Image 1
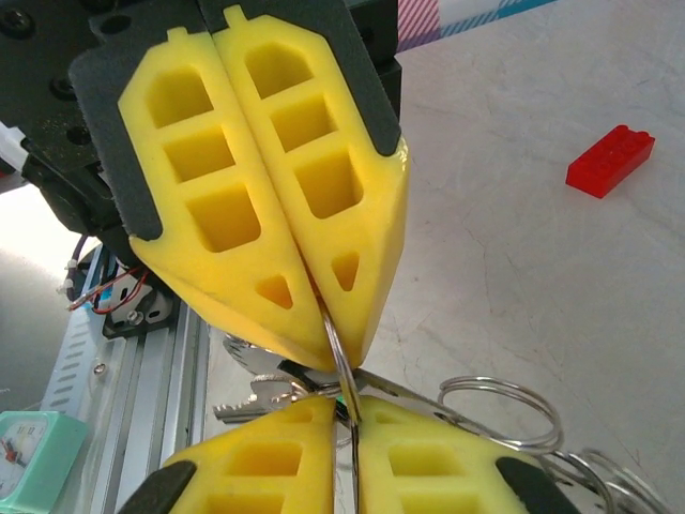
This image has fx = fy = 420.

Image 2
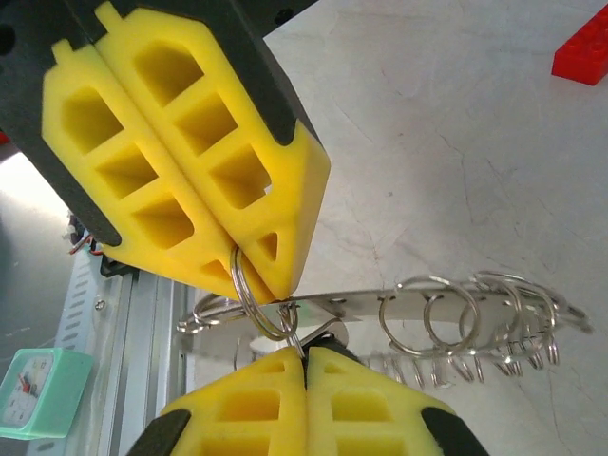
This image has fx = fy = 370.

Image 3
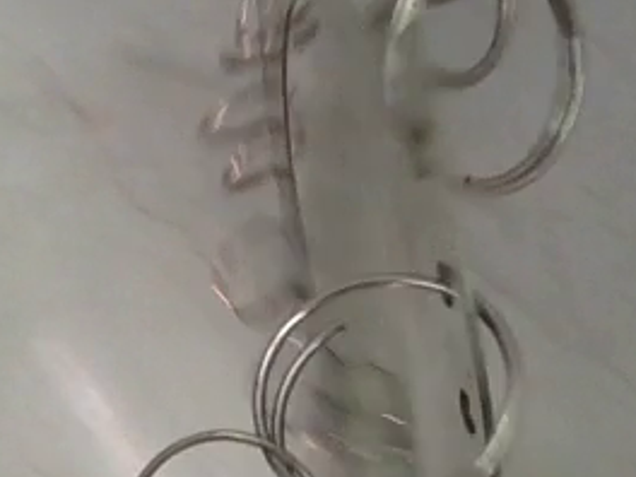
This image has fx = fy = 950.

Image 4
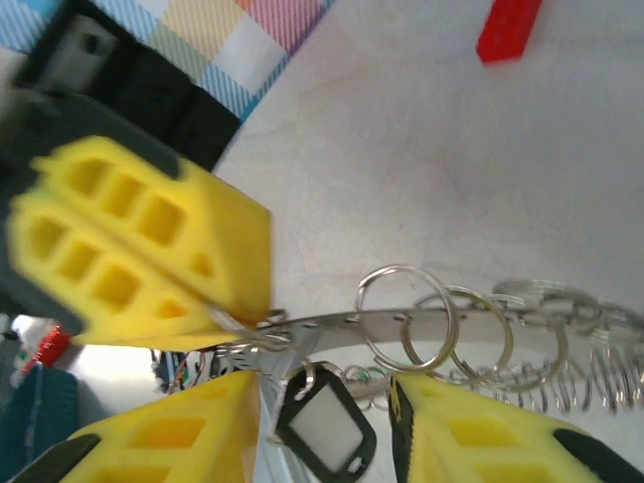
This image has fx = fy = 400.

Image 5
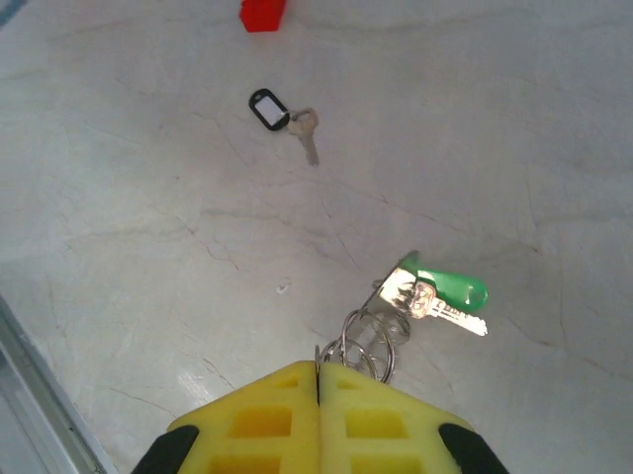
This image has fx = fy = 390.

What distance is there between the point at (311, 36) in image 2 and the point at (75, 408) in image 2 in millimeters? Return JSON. {"estimate_mm": 443}
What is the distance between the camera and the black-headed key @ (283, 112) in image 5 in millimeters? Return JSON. {"estimate_mm": 309}
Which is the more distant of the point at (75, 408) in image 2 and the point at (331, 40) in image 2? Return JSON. {"estimate": "point at (331, 40) in image 2"}
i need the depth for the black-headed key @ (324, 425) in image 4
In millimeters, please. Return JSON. {"estimate_mm": 100}
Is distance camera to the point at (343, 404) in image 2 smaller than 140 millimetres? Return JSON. {"estimate": true}
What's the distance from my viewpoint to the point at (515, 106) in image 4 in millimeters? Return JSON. {"estimate_mm": 295}
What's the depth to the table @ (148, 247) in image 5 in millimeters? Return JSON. {"estimate_mm": 308}
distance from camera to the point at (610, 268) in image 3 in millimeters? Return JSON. {"estimate_mm": 201}
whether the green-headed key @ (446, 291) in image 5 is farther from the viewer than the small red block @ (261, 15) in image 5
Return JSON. {"estimate": false}
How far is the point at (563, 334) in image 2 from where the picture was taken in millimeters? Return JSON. {"estimate_mm": 195}
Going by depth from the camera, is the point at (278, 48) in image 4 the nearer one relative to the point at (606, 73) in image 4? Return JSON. {"estimate": false}
